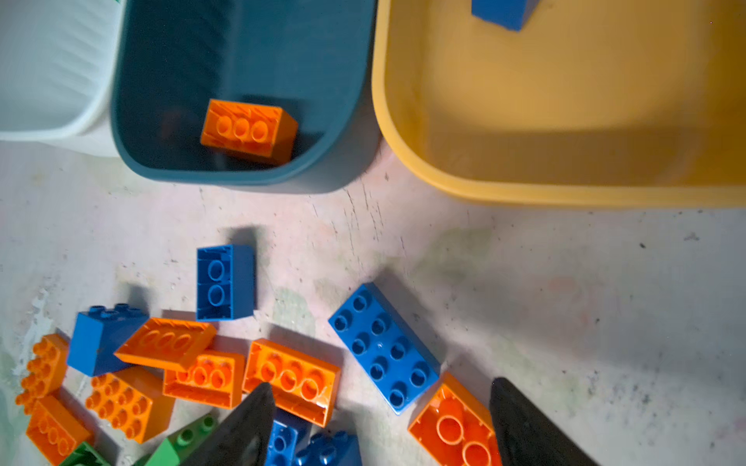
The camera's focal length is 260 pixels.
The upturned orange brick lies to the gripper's right.
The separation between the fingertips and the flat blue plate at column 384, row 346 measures 0.055 meters.
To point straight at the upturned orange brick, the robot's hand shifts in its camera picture down.
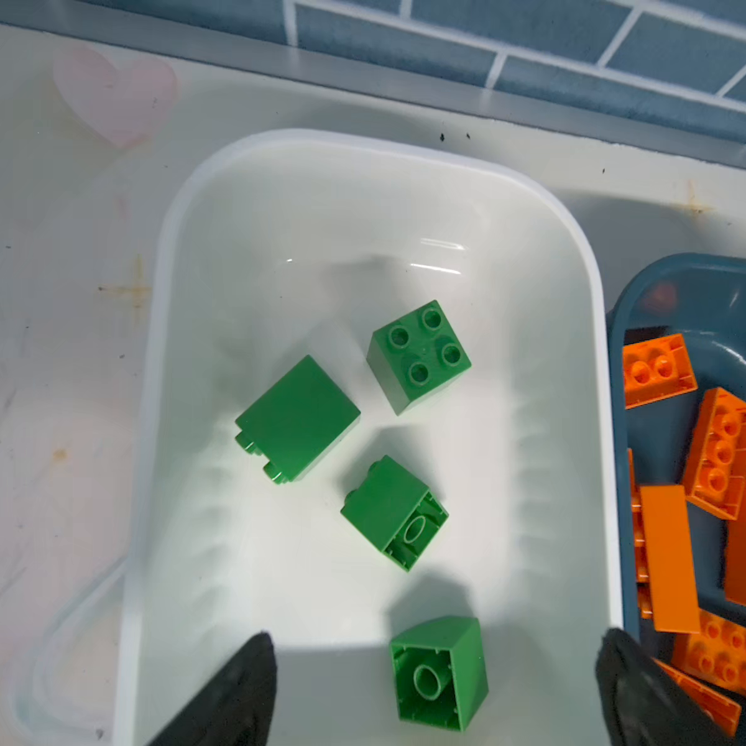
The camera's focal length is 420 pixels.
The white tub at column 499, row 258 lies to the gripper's right.
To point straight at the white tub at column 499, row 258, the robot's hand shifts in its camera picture up.
